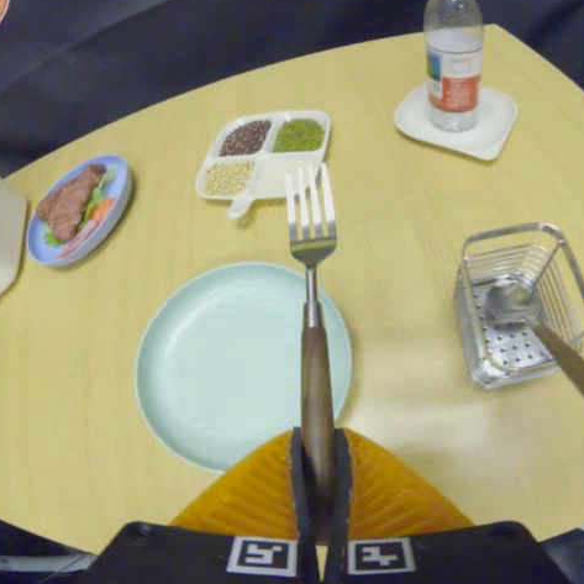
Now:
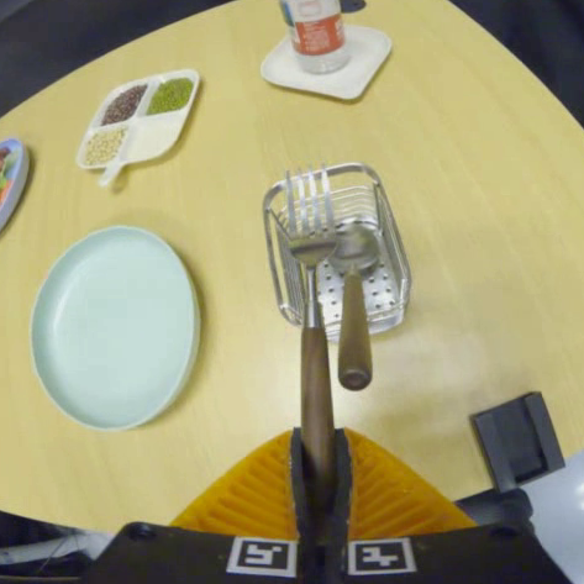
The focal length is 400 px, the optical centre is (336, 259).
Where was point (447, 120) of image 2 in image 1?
[573, 184]
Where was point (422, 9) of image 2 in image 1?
[532, 72]
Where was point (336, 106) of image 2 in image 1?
[472, 165]
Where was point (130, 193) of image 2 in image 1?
[258, 229]
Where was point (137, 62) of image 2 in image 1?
[254, 96]
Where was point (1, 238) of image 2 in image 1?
[94, 258]
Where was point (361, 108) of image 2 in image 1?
[496, 169]
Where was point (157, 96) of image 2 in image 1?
[284, 134]
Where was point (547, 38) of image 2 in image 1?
out of view
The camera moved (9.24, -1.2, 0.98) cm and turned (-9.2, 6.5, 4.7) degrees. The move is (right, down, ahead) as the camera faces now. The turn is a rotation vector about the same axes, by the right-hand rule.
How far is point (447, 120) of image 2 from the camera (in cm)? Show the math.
Match in image 1: (573, 184)
Lens distortion: too large to triangulate
Depth by eye ≈ 36.5 cm
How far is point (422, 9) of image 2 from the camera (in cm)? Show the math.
Match in image 1: (532, 72)
Lens distortion: too large to triangulate
Depth by eye ≈ 44.7 cm
